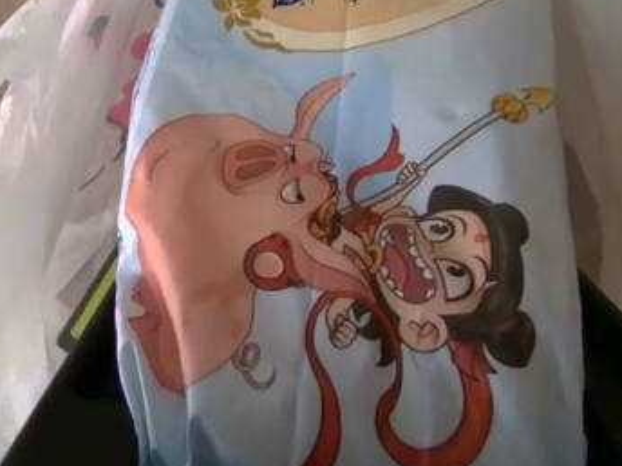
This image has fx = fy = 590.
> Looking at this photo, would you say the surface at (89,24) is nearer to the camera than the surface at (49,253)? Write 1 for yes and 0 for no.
0
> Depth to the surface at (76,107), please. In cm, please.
22.5 cm
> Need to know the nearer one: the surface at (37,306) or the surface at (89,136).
the surface at (37,306)
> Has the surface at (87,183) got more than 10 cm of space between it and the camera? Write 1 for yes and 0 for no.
1
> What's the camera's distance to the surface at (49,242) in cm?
20.1 cm
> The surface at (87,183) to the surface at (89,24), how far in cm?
7.3 cm
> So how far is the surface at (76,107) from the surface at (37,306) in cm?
8.0 cm
